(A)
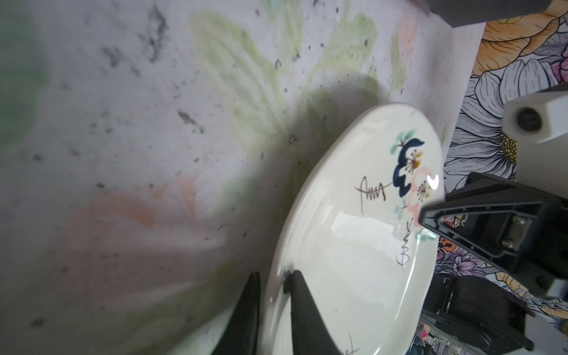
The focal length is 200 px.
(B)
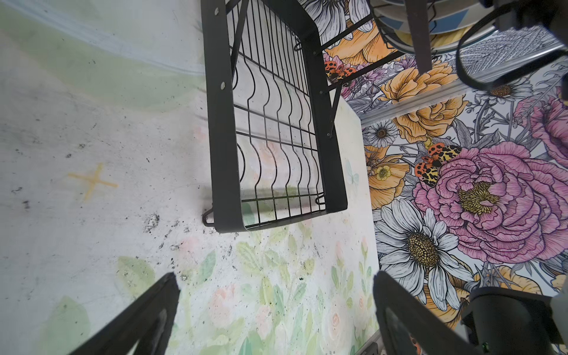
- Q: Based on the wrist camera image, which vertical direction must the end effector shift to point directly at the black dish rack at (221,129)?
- Up.
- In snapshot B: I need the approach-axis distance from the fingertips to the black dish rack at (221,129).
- About 15.6cm.
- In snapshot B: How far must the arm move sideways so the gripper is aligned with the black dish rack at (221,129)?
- Left 5.9cm.
